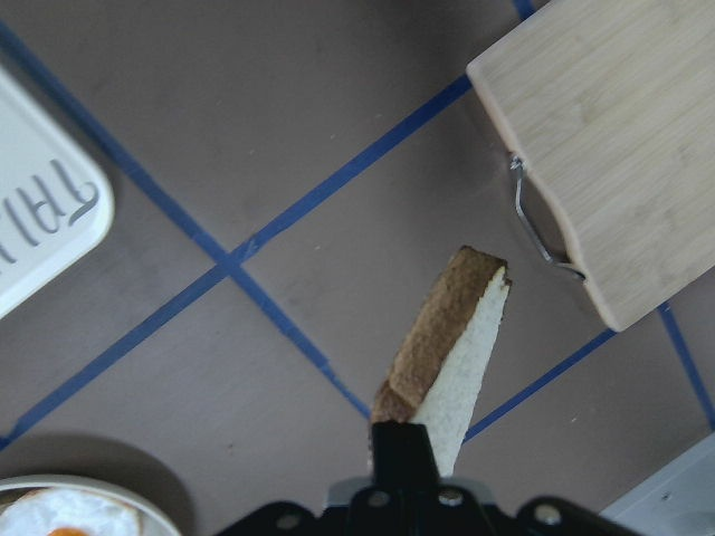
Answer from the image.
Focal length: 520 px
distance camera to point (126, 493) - 355 millimeters.
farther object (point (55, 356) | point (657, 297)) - Point (657, 297).
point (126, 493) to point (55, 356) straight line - 108 millimeters.
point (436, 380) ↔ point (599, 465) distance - 396 millimeters.
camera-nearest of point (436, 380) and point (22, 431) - Point (436, 380).
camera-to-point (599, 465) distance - 479 millimeters.
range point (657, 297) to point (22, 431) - 461 millimeters.
